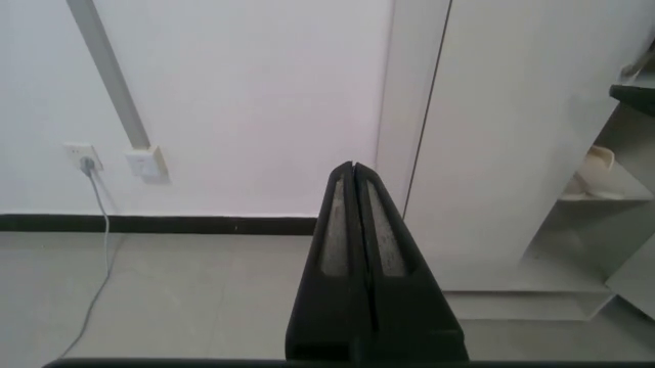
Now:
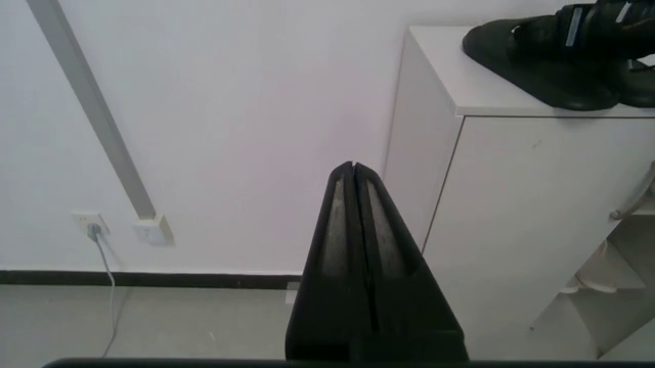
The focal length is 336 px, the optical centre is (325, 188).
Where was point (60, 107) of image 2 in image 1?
[50, 15]
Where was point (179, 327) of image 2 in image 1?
[175, 269]
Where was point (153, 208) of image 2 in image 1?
[146, 135]
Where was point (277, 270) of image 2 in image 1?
[277, 213]
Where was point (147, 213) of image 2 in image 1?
[141, 141]
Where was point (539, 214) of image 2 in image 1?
[541, 64]
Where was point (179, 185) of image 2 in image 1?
[173, 108]
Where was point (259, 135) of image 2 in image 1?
[254, 46]
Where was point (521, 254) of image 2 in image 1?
[523, 123]
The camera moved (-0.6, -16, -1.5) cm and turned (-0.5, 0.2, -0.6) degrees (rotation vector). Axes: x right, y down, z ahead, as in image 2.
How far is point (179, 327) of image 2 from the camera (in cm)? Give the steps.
In image 1: (175, 269)
Lens distortion: small
With the camera's turn undone = (175, 269) rotated by (0.5, -0.2, 0.6) degrees = (173, 264)
Parallax in y = 264 − 327 = -63 px
Pixels from centre = 264 − 188 = 76 px
Depth = (focal length × move down − pixels from centre × move ahead) / parallax = (336 × (-16) − 76 × (-1.5)) / (-63) = (-5376 − (-114)) / (-63) = -5262 / (-63) = 83.5 cm
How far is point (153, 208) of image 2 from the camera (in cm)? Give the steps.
In image 1: (146, 135)
Lens distortion: small
With the camera's turn undone = (146, 135) rotated by (0.5, -0.2, 0.6) degrees = (145, 130)
Parallax in y = 130 − 208 = -78 px
Pixels from centre = 130 − 188 = -58 px
Depth = (focal length × move down − pixels from centre × move ahead) / parallax = (336 × (-16) − (-58) × (-1.5)) / (-78) = (-5376 − 87) / (-78) = -5463 / (-78) = 70.0 cm
